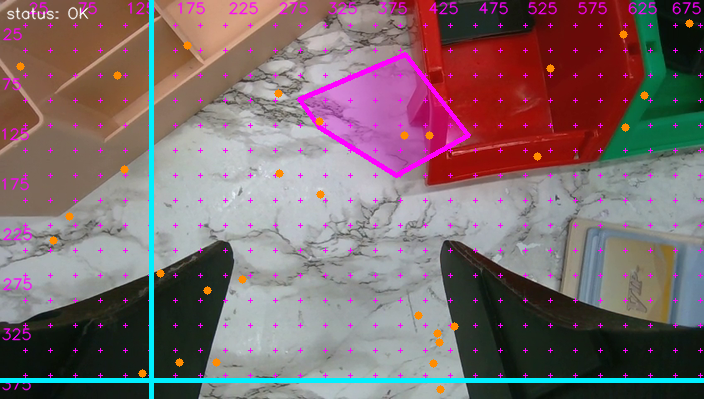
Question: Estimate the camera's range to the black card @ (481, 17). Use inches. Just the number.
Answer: 10.9

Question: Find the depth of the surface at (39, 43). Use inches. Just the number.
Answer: 8.3

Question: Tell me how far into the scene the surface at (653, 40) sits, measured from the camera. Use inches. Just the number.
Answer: 7.7

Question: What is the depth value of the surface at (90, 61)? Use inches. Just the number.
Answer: 9.5

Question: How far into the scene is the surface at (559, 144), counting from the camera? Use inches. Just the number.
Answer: 9.1

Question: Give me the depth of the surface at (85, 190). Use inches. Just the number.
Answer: 10.3

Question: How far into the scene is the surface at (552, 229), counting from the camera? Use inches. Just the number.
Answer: 10.7

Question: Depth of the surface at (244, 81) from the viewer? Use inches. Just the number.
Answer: 10.8

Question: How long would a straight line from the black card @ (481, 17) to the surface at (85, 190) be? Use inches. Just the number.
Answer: 12.9

